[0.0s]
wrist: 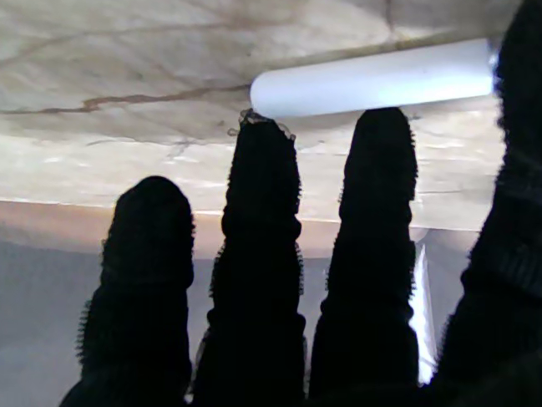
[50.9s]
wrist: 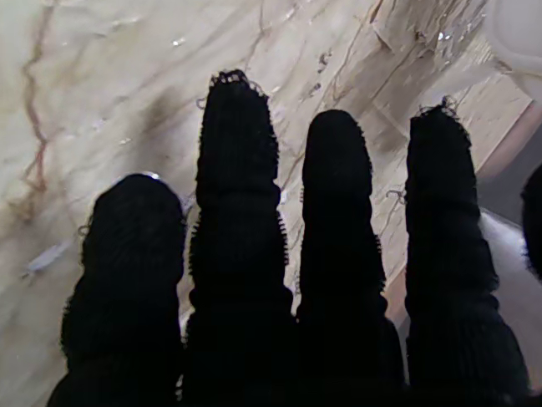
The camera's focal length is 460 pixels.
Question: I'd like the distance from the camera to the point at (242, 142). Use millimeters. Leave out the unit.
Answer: 109

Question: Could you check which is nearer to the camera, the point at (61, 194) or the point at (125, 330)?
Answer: point at (125, 330)

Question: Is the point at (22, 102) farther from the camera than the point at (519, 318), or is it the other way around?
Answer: point at (519, 318)

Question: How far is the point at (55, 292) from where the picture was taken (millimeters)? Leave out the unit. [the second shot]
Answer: 146

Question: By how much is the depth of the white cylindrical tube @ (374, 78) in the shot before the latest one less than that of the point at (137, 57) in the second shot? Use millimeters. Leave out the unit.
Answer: 21

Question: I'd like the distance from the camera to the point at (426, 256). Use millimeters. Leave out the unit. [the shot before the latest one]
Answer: 458

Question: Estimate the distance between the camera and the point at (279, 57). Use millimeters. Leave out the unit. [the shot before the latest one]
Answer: 101

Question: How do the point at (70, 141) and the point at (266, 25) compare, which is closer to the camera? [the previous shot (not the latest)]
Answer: point at (266, 25)

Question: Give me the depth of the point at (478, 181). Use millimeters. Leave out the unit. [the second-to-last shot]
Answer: 233

